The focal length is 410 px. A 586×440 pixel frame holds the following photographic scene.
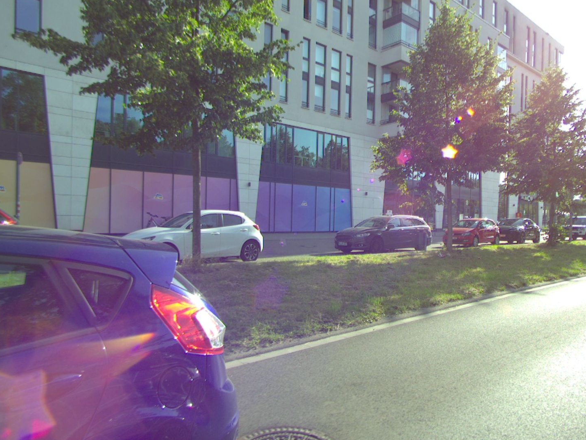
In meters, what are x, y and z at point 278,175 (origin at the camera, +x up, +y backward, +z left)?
(2.75, -26.28, 0.91)

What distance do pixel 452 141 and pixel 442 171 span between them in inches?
119

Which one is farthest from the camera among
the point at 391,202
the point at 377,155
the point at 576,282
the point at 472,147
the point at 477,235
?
the point at 391,202

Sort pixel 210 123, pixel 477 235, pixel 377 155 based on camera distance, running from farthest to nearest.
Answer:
pixel 477 235
pixel 377 155
pixel 210 123

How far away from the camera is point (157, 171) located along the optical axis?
21.6 meters

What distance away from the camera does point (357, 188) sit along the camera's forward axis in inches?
1204

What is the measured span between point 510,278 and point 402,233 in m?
6.52

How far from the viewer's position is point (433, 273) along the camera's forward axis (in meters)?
9.94

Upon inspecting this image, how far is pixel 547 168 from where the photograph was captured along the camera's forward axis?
19.1m

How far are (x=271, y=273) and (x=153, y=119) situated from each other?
153 inches

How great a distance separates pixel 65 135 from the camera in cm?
1880

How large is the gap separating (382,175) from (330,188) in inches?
541

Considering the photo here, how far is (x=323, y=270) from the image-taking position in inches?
386

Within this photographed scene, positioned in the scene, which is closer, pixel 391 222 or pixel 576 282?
pixel 576 282

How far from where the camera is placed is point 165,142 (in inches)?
297

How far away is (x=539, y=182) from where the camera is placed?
23554 mm

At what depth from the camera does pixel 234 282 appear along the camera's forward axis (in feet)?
26.1

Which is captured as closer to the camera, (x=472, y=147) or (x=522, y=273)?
(x=522, y=273)

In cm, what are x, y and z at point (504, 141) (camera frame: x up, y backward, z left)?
(247, -1310, -695)

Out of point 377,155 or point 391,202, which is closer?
point 377,155

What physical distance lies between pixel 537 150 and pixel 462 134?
8.25 m

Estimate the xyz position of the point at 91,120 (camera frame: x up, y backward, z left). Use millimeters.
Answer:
(4486, -19411, 9440)

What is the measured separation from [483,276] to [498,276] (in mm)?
555
